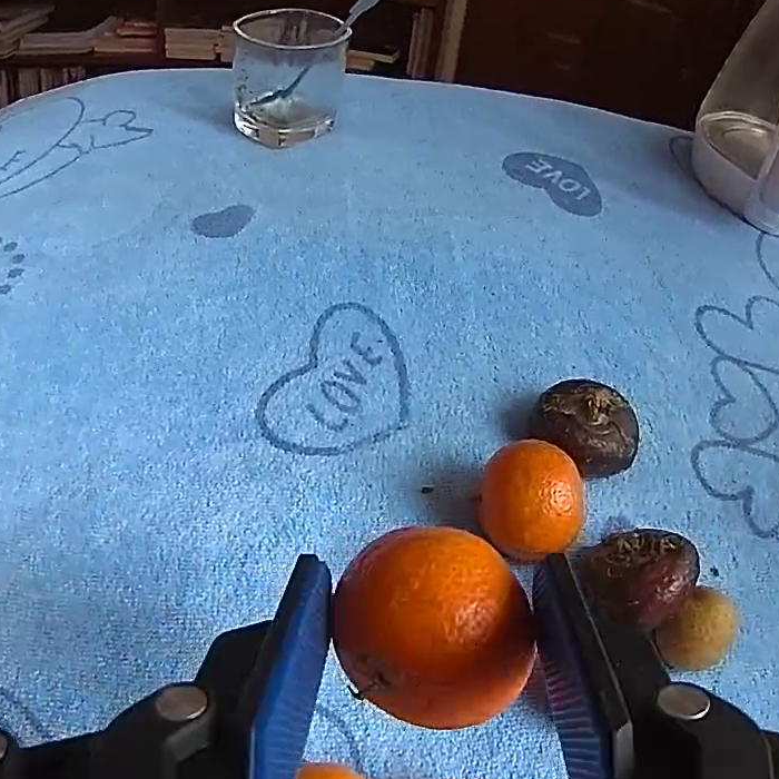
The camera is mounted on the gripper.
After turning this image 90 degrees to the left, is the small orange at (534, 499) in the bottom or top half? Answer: top
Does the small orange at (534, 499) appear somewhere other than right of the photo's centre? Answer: no
